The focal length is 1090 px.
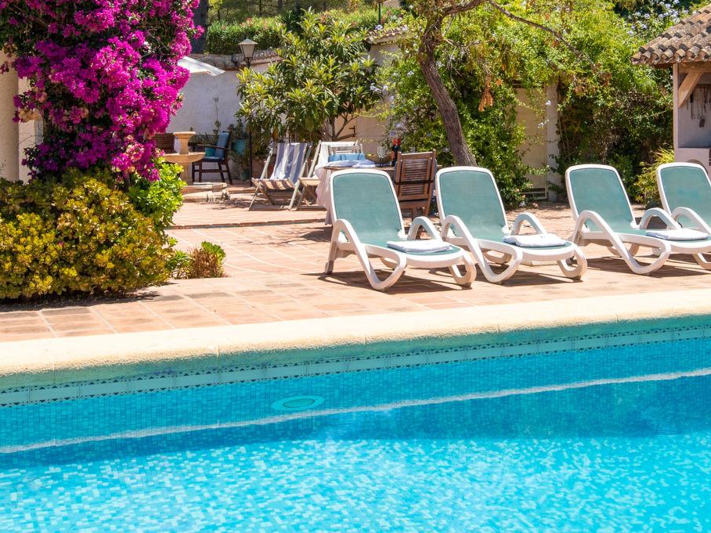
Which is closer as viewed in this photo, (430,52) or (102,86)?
(102,86)

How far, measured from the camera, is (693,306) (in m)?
7.61

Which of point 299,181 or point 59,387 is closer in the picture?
point 59,387

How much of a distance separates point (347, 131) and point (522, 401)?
1359 centimetres

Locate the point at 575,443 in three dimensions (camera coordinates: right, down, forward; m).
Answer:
(1.22, 0.97, 6.12)

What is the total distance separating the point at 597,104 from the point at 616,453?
10.9 m

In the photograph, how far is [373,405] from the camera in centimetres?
668

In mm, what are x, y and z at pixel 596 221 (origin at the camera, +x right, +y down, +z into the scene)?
(2219, -423, 9973)

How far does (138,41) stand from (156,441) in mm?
3420

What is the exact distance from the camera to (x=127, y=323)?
24.1ft

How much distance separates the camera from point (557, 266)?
1033cm

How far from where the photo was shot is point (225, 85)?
76.3 feet

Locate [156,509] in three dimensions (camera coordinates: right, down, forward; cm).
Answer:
(-91, 111, 517)

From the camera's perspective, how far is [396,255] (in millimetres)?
8760

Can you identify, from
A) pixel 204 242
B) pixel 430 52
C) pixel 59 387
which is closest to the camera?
pixel 59 387

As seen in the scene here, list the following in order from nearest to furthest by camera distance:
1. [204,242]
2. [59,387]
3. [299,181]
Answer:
[59,387], [204,242], [299,181]

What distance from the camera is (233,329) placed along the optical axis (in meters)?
6.88

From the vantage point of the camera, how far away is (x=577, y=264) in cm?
939

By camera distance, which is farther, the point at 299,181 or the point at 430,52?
the point at 299,181

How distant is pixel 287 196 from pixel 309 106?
150 centimetres

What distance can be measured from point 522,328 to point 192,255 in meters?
3.40

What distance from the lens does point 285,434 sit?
6.20m

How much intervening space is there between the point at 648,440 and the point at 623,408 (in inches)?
22.1
